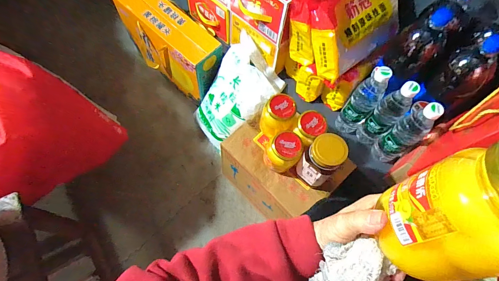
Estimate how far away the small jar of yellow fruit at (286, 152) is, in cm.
67.8
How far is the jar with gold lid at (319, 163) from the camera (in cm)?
63.2
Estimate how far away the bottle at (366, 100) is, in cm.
70.3
